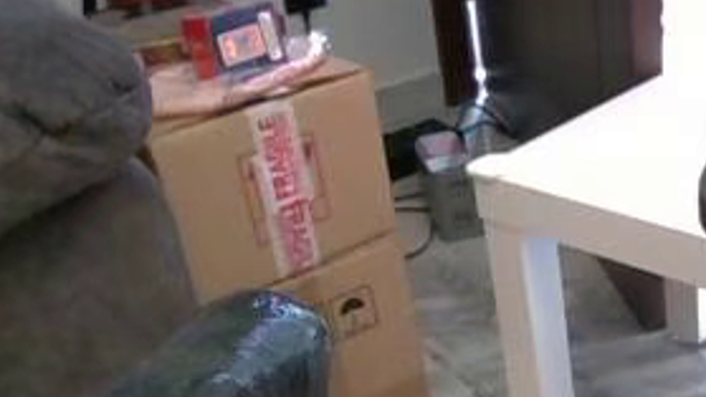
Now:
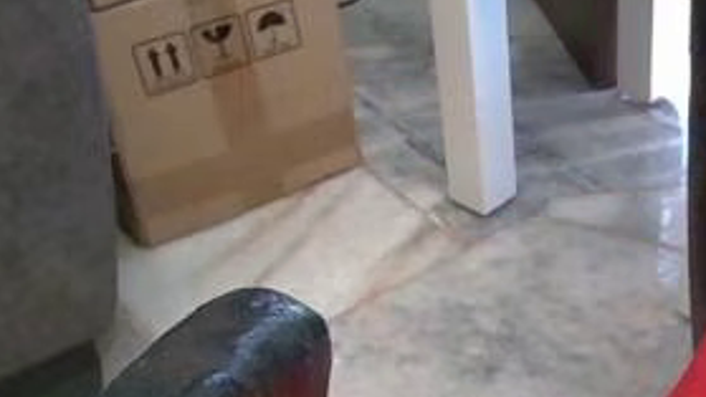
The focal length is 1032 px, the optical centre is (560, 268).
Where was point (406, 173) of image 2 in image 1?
out of view
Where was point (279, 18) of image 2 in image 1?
[359, 303]
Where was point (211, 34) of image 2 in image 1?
hidden
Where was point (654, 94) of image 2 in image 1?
[702, 334]
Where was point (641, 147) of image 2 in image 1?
[693, 390]
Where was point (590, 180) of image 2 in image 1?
out of view
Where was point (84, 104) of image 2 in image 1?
out of view
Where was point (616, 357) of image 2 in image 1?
out of view
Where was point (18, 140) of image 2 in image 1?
out of view
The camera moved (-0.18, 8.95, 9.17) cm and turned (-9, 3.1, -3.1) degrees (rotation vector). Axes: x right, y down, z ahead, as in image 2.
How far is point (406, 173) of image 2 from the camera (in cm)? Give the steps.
Same point in image 1: out of view, so can't triangulate
Depth by eye ~ 108.9 cm
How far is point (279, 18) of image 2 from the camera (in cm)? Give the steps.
Same point in image 1: (359, 303)
Lens distortion: small
Corrected for the turn = (359, 303) rotated by (9, -3.1, 3.1) degrees = (301, 127)
Parallax in y = 127 - 18 = 109 px
Pixels from centre = 127 - 268 = -141 px
Depth = (focal length * move down - pixels from centre * move ahead) / parallax = (1032 * 8.95 - (-141) * 9.17) / 109 = (9236.4 - (-1292.97)) / 109 = 10529.37 / 109 = 96.6 cm
